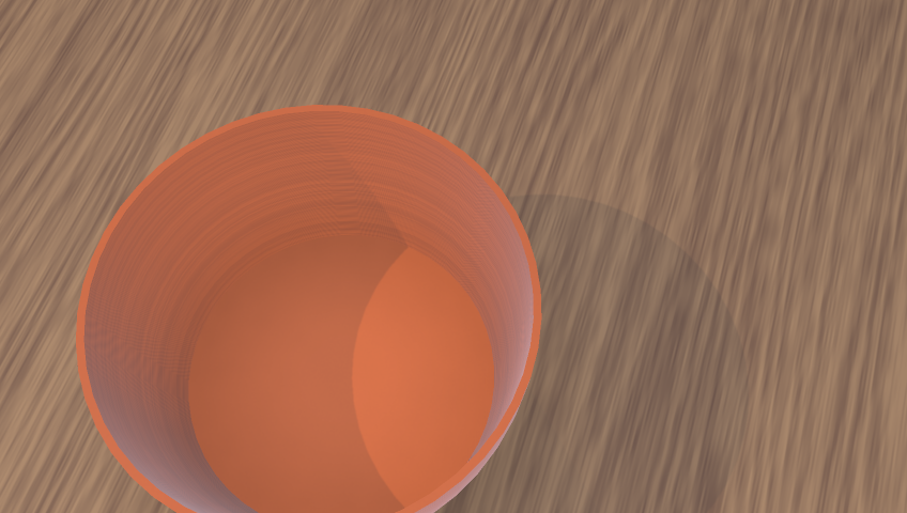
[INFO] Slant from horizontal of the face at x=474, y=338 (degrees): 0 deg
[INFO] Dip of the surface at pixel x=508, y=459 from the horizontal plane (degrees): 0 deg
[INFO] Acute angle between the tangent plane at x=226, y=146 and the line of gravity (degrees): 1 deg
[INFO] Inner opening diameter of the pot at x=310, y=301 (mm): 117mm
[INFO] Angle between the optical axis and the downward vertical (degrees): 23 deg
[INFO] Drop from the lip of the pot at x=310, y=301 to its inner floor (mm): 71mm
